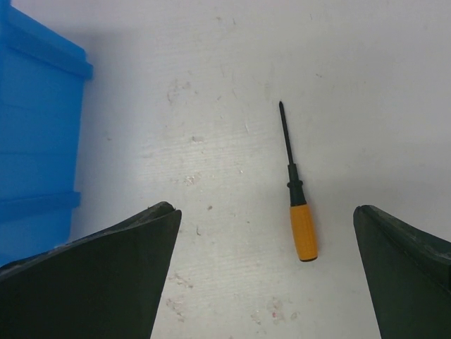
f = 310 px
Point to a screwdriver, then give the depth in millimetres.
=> 297,191, 308 millimetres
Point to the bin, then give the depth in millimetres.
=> 24,141, 254 millimetres
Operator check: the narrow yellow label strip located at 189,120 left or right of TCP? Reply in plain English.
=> This photo doesn't show any narrow yellow label strip.
